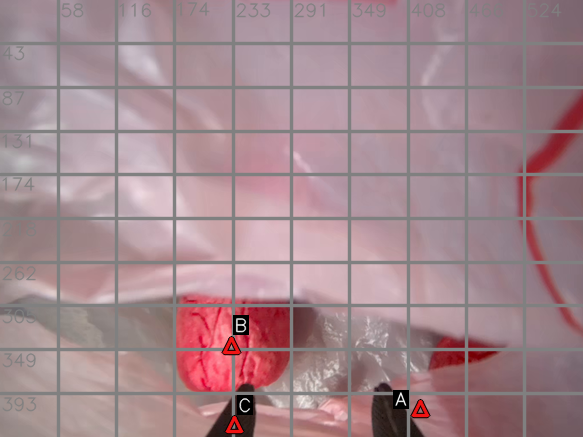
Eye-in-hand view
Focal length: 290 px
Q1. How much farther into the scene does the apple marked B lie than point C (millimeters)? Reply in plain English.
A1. The gap is 66 millimetres.

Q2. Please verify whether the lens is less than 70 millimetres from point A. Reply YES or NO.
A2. NO.

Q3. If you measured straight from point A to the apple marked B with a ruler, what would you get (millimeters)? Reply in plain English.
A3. Just about 100 millimetres.

